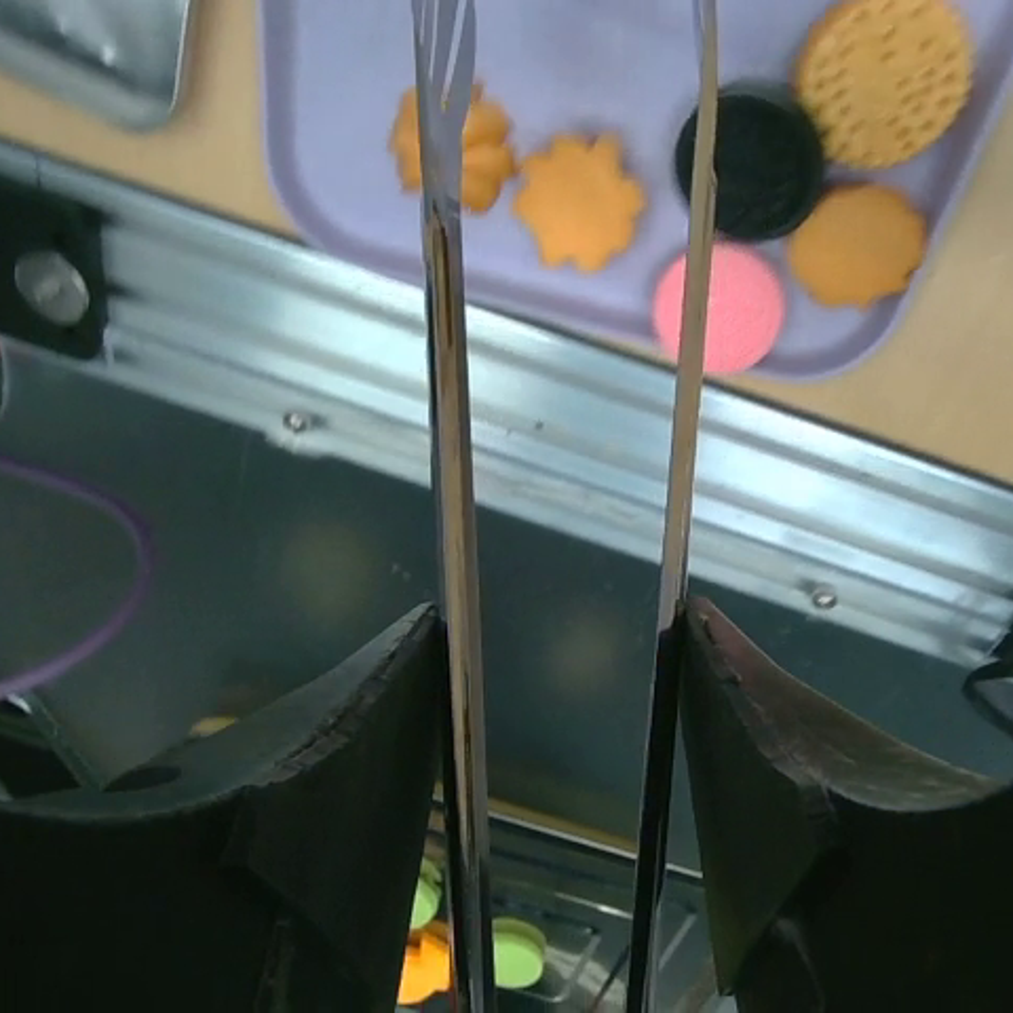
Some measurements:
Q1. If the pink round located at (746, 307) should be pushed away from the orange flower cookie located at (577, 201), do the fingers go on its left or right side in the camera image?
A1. left

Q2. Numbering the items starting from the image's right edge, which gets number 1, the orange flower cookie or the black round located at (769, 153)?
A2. the black round

